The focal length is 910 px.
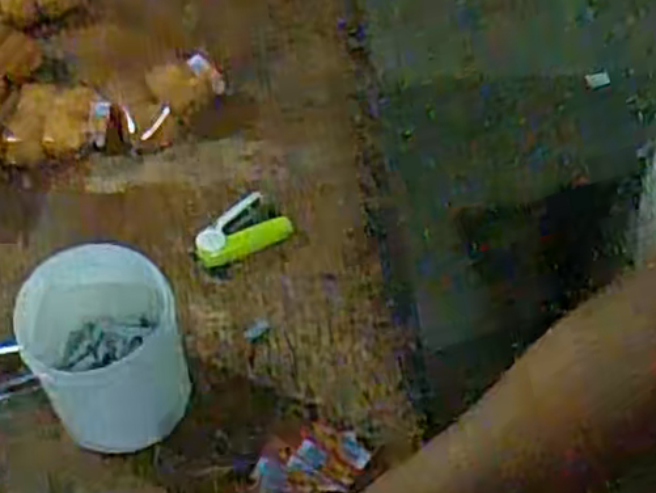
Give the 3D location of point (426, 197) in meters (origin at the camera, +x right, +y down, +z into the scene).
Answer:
(0.087, -0.043, 0.808)

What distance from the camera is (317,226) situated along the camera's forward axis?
0.84 meters

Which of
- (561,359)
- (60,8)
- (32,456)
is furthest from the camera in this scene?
(60,8)

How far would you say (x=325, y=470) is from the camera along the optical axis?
2.273 ft

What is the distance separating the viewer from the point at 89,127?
89.1cm

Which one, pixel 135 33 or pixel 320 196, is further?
pixel 135 33

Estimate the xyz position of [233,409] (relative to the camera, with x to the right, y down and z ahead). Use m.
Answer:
(-0.076, 0.131, 0.734)

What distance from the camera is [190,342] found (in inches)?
30.18

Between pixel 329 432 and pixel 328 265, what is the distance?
162mm

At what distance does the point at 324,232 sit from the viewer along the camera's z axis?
83.5 centimetres

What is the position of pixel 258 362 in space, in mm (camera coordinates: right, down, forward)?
(-58, 97, 765)

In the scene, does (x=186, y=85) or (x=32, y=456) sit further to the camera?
(x=186, y=85)

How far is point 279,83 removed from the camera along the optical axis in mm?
927

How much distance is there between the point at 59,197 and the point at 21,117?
91mm

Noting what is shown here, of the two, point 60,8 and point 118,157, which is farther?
point 60,8

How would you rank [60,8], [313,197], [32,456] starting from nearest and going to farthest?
[32,456] → [313,197] → [60,8]

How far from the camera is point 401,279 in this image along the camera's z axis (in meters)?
0.81

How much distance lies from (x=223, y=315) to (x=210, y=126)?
223 mm

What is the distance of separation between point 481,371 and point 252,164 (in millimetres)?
308

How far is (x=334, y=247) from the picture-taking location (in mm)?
824

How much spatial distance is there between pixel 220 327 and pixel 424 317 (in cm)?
17.6

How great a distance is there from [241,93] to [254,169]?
0.10 meters

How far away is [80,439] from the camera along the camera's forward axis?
2.289 ft
